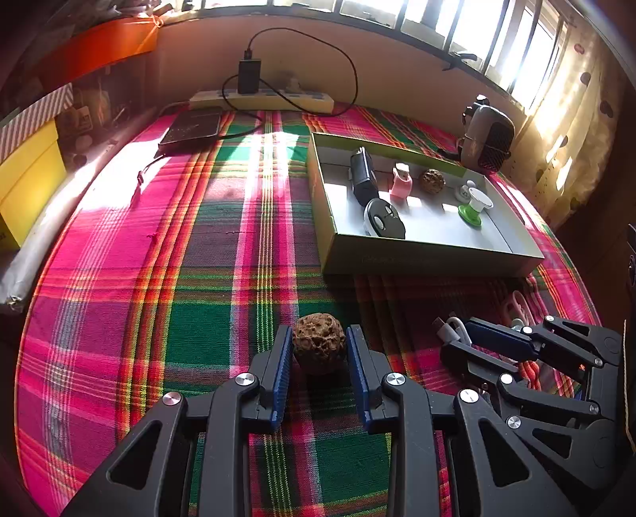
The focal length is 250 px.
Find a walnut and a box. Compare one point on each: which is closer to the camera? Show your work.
Walnut: at (317, 334), depth ≈ 10.7 cm
Box: at (440, 245), depth ≈ 14.2 cm
Depths: 10.7 < 14.2
Closer: walnut
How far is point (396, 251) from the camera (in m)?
0.143
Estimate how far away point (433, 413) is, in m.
0.064
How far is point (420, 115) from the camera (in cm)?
49.6
